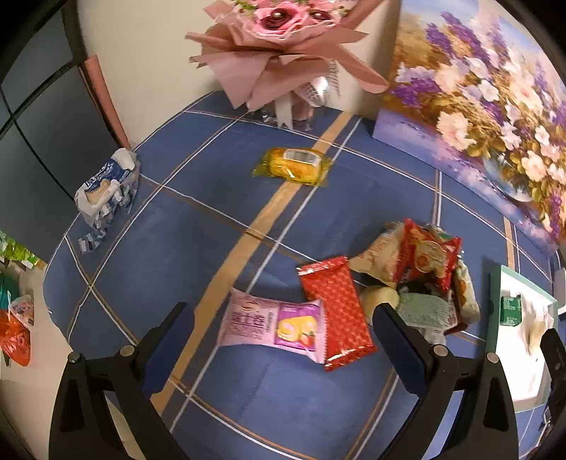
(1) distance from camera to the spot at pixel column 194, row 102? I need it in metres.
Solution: 0.494m.
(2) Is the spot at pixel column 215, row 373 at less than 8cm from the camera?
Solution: No.
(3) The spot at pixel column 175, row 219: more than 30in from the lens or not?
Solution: No.
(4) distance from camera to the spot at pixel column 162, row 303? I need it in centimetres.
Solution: 23.5cm.
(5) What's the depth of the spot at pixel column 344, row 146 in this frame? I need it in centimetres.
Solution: 36.2cm.
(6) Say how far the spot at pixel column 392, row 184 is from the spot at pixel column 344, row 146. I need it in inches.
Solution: 4.6in.
